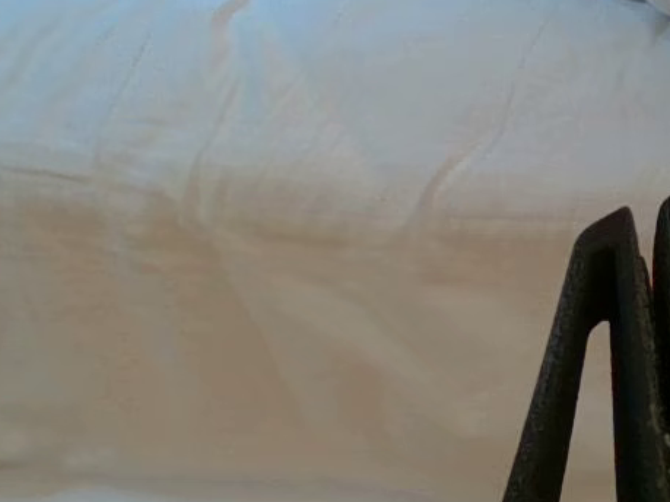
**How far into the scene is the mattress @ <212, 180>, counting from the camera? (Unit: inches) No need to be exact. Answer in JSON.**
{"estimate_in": 17}

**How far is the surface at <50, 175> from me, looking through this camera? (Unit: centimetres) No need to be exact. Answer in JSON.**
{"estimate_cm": 47}

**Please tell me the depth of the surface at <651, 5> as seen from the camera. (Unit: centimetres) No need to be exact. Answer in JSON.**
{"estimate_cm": 41}

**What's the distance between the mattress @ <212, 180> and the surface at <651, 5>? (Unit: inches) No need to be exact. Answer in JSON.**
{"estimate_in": 8}

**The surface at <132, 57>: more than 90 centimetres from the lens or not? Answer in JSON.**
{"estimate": false}

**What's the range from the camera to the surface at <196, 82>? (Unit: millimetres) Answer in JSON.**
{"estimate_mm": 459}

